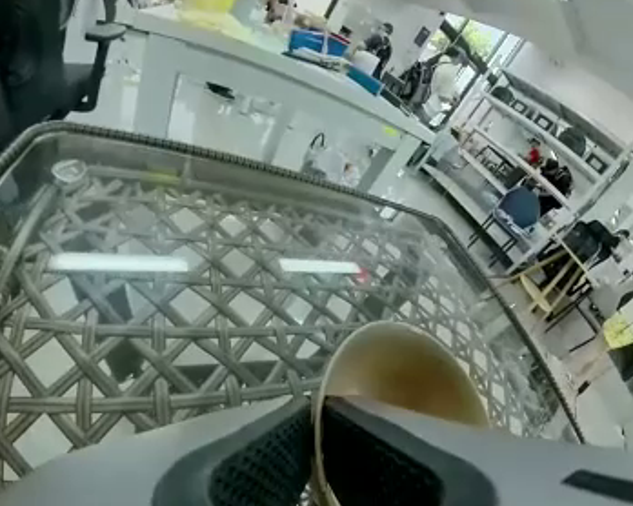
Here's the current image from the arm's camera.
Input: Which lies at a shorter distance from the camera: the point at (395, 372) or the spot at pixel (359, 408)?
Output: the spot at pixel (359, 408)
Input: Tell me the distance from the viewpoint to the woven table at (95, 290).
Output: 14.5 cm
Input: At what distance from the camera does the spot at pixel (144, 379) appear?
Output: 12.8 cm
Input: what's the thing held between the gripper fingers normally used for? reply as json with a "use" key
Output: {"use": "holding drinks"}
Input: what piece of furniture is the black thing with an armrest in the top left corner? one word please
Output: chair
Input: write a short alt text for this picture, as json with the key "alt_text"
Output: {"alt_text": "a gripper holding a cup over a glass-topped woven table, with a cluttered white workspace and shelves behind"}
